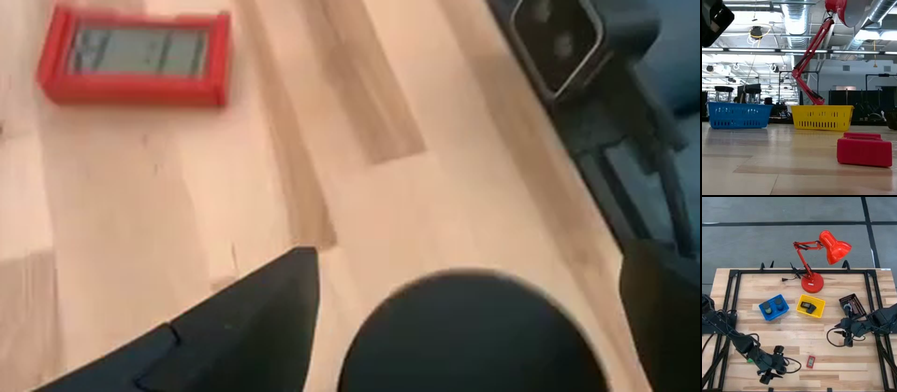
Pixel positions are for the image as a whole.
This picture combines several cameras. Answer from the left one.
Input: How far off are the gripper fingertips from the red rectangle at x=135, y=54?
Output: ~17.1 cm
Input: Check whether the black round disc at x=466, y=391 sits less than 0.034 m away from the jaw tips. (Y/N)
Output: Y
